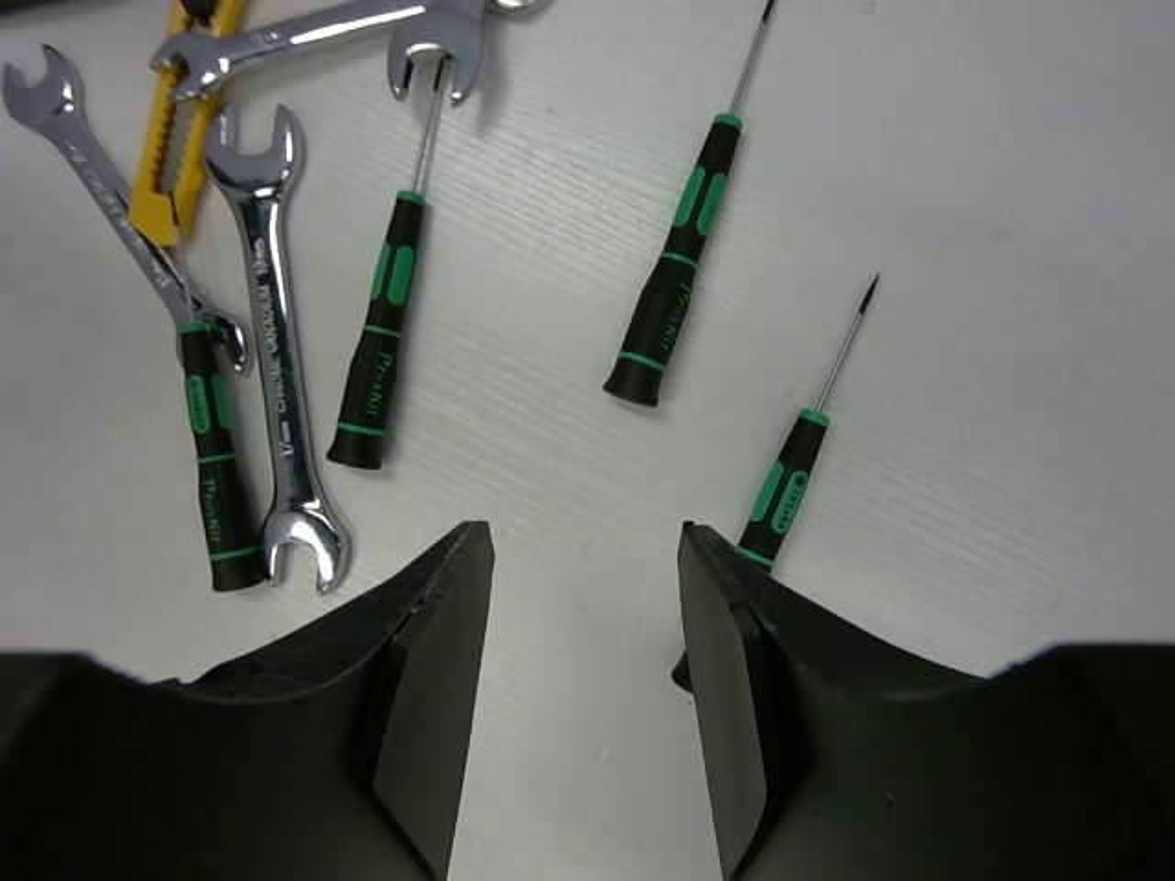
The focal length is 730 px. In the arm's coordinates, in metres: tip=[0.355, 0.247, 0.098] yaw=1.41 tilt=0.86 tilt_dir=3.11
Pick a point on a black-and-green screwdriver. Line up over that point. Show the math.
Black-and-green screwdriver: at (654, 329)
Going straight down, the gripper lands at: (630, 498)
Offset right in the picture ≈ 0.009 m
Offset up in the picture ≈ 0.055 m
Picture right, in the arm's axes = (cos(yaw), sin(yaw)) = (cos(1.41), sin(1.41)) = (0.160, 0.987)
Picture up, in the arm's axes = (-sin(yaw), cos(yaw)) = (-0.987, 0.160)
Move = offset right · picture right + offset up · picture up = 0.009 · (0.160, 0.987) + 0.055 · (-0.987, 0.160) = (-0.053, 0.018) m
Target = tip + move = (0.355, 0.247) + (-0.053, 0.018) = (0.302, 0.265) m
Distance to move = √((-0.053)² + 0.018²) = 0.056 m
Already lined up (within 0.02 m)? 0.056 ≥ 0.02, so no
